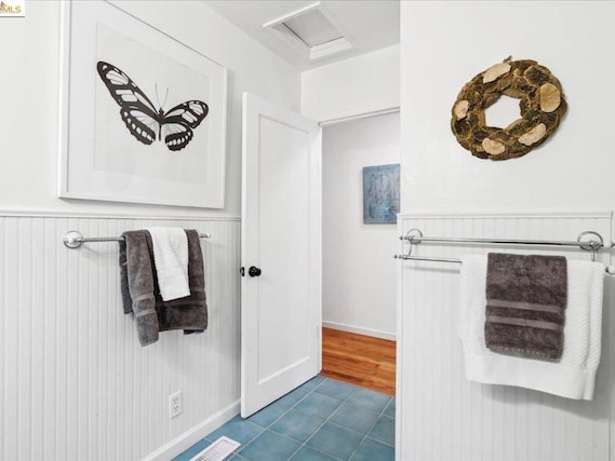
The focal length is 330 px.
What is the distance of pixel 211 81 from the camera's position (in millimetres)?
1866

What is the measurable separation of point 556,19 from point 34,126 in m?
1.99

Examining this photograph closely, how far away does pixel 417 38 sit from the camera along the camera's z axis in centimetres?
152

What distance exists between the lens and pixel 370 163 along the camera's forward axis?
3.62 metres

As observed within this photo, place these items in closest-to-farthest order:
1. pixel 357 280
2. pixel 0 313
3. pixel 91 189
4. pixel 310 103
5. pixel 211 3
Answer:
pixel 0 313
pixel 91 189
pixel 211 3
pixel 310 103
pixel 357 280

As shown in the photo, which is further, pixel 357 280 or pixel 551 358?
pixel 357 280

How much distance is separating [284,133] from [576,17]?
5.11ft

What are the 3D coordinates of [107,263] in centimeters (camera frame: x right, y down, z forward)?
(-87, 15, 141)

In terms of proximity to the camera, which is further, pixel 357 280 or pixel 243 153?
pixel 357 280

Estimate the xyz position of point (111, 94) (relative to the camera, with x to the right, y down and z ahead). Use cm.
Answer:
(-85, -59, 141)

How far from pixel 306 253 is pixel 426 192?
1195mm

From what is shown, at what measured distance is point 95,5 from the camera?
1335 millimetres

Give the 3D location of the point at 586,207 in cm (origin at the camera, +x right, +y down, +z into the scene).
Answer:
(101, -8, 124)

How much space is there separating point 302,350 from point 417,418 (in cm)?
114

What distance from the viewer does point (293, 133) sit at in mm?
2381

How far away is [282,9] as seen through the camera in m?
1.91

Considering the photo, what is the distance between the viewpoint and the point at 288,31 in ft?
7.16

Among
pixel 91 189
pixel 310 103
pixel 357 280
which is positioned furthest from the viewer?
pixel 357 280

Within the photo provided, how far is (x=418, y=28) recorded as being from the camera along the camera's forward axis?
1.51 metres

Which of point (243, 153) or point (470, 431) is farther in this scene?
point (243, 153)

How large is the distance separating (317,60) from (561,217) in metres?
1.95

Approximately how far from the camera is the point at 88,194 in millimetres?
1331

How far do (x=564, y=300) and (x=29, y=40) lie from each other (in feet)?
6.88
